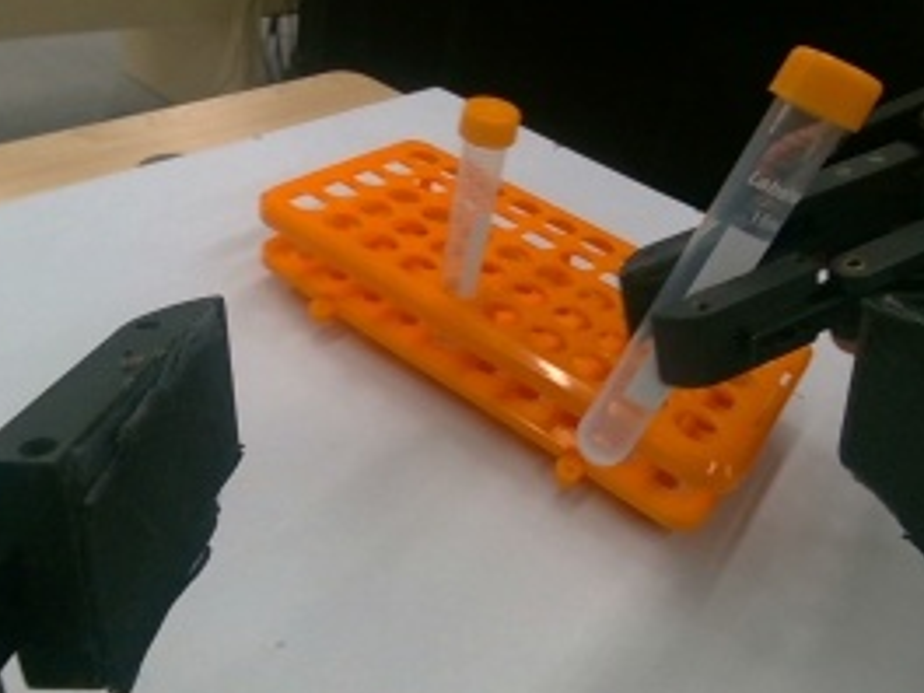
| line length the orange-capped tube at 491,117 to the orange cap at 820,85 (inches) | 5.2 |
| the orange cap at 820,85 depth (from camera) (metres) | 0.159 |
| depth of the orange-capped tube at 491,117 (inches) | 10.7 |
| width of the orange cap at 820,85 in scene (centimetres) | 1.2 |
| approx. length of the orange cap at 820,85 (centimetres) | 2.0 |
